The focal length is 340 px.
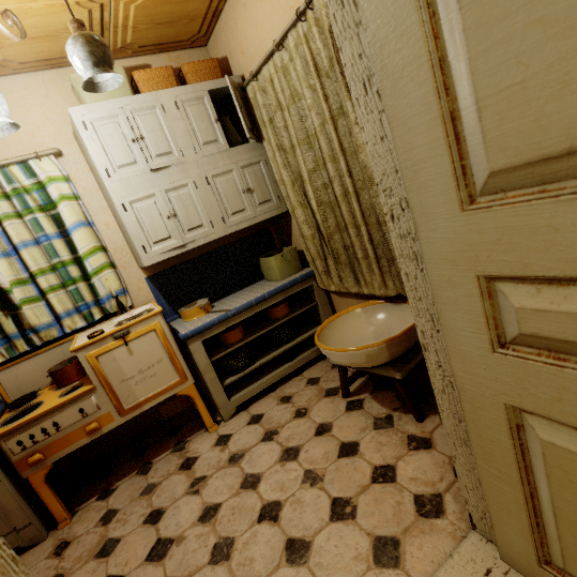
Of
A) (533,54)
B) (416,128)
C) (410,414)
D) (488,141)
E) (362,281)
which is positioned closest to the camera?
(533,54)

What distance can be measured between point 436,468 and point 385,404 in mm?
602

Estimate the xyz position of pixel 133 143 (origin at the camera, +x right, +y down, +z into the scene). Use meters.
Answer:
(-1.09, -1.02, 2.45)

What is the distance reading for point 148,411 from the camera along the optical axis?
3038mm

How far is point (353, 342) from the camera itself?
239 cm

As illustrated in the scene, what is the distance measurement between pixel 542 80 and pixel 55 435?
2.81 m

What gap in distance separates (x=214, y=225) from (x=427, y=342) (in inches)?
81.7

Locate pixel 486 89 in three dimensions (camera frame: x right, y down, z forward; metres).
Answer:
(0.36, -0.36, 0.63)

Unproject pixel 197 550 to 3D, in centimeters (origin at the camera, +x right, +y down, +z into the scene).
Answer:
(-46, 133, 169)

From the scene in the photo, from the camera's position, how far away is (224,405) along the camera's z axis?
2706 mm

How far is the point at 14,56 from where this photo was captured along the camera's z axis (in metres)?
2.33

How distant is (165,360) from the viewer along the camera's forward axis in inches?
97.1

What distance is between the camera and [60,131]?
265cm

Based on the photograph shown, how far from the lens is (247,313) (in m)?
2.76

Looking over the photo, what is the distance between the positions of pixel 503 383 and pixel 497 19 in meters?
0.77

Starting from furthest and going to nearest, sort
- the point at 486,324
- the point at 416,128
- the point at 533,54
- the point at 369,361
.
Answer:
the point at 369,361
the point at 486,324
the point at 416,128
the point at 533,54

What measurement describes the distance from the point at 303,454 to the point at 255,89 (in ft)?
8.41

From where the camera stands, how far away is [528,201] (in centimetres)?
65

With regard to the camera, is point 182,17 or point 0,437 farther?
point 182,17

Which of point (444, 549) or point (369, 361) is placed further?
point (369, 361)

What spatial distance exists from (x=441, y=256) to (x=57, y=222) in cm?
278

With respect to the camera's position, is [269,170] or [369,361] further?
[269,170]

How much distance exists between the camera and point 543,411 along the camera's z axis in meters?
0.81
